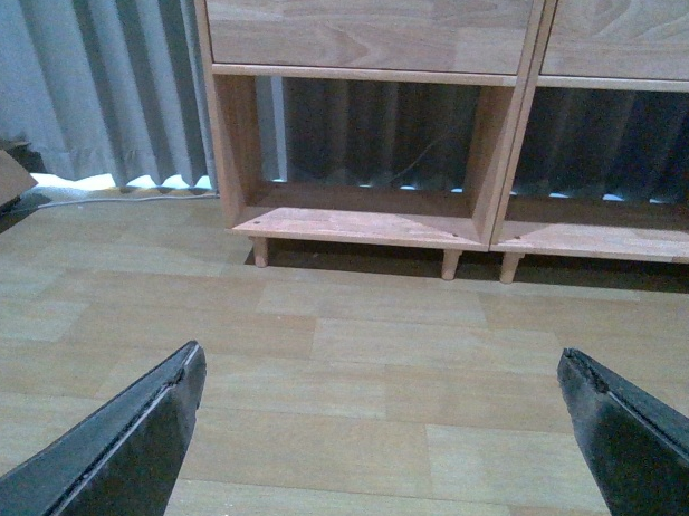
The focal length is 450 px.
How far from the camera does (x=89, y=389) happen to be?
76.4cm

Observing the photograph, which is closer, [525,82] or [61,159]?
[525,82]

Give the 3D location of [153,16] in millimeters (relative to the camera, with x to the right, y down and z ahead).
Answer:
(-466, -591, 1089)

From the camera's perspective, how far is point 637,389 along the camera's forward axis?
8.5 centimetres

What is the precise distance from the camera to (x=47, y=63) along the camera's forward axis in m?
1.157

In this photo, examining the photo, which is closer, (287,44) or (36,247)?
(287,44)

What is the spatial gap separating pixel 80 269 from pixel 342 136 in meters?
0.727

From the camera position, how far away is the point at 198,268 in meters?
1.096

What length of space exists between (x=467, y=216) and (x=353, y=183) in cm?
31.9

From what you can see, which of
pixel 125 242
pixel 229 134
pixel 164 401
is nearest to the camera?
pixel 164 401

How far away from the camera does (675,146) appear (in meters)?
1.118

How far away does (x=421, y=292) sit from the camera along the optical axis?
1036 millimetres

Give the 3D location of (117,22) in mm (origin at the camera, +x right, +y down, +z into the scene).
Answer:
(-555, -575, 1089)

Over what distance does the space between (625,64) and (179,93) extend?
1031mm

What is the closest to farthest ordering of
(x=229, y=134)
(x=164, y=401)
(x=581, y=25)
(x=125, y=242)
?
1. (x=164, y=401)
2. (x=581, y=25)
3. (x=229, y=134)
4. (x=125, y=242)

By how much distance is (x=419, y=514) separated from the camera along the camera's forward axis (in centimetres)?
59.7

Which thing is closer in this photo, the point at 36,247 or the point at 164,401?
the point at 164,401

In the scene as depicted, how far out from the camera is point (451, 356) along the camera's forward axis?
0.860 m

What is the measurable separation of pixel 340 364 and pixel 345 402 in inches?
3.53

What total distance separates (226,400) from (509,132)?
71.0 centimetres

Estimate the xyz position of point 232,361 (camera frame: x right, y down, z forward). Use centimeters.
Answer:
(-21.0, 19.5, 83.4)

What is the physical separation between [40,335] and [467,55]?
96.2 centimetres

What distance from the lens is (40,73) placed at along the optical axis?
116.2 cm
